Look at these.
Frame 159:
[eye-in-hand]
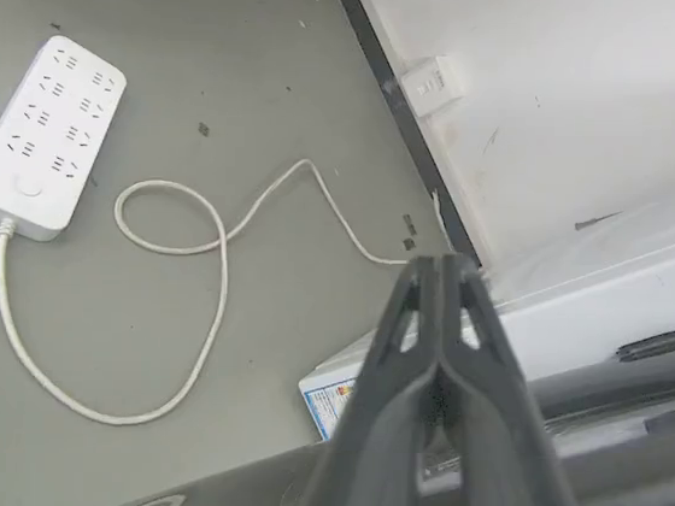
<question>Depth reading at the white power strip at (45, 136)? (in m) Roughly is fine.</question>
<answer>0.69</answer>
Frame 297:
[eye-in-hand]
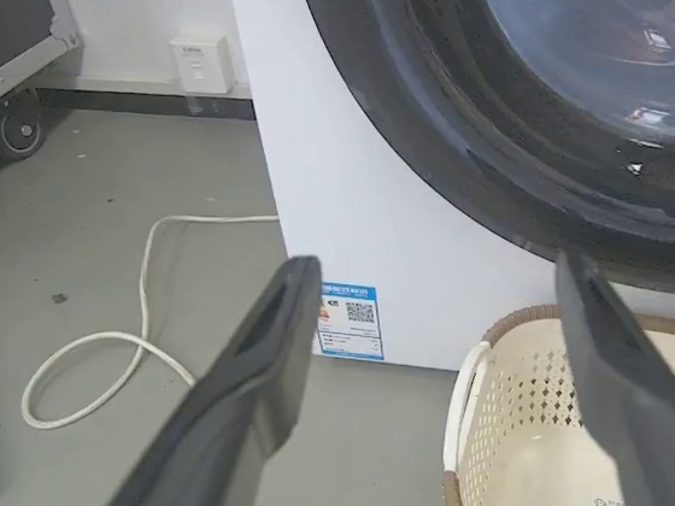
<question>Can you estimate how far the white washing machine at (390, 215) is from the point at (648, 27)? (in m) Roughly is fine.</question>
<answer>0.24</answer>
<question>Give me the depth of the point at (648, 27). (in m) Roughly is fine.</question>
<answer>0.35</answer>
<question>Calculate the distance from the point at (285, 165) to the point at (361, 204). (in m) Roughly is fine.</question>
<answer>0.07</answer>
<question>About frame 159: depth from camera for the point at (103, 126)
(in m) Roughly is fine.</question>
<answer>0.75</answer>
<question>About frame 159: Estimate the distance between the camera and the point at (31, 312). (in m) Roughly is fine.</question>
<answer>0.65</answer>
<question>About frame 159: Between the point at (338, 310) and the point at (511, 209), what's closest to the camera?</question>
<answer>point at (338, 310)</answer>
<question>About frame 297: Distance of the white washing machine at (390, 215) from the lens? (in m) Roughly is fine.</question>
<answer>0.49</answer>
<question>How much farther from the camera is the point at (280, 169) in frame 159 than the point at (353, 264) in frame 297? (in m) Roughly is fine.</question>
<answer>0.41</answer>
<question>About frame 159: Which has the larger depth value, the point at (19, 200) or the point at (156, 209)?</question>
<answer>point at (156, 209)</answer>
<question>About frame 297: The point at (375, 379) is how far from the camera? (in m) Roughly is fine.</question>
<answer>0.64</answer>
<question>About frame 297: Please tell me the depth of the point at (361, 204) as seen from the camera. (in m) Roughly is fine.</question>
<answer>0.49</answer>
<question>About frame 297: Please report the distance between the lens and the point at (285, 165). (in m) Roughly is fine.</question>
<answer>0.49</answer>
